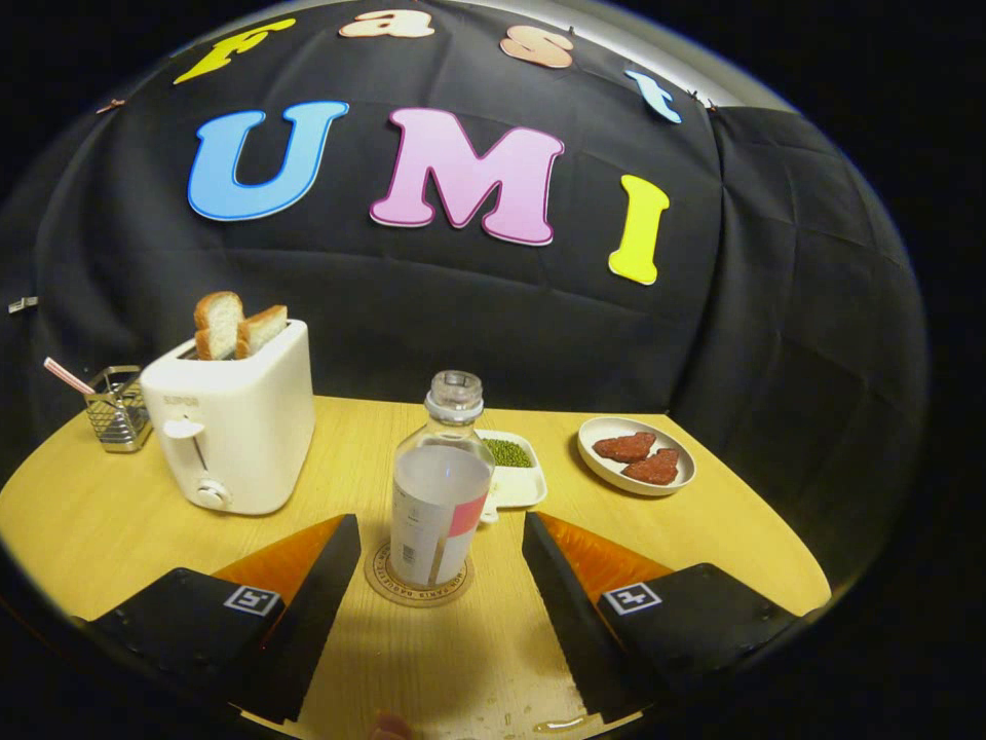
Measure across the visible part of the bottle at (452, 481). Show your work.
True span ~ 5.4 cm
Edges: (392, 477), (491, 484)
Span in the image = sqrt((491 - 392)**2 + (484 - 477)**2) = 99 px
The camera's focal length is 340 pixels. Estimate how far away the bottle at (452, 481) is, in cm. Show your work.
Distance = focal length * true span / span in the image = 340 * 5.4 / 99 = 18.5 cm
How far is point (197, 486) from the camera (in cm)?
22.5
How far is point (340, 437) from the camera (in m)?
0.423
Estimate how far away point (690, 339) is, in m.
0.810
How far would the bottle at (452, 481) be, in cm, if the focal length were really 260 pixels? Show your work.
Distance = focal length * true span / span in the image = 260 * 5.4 / 99 = 14.2 cm
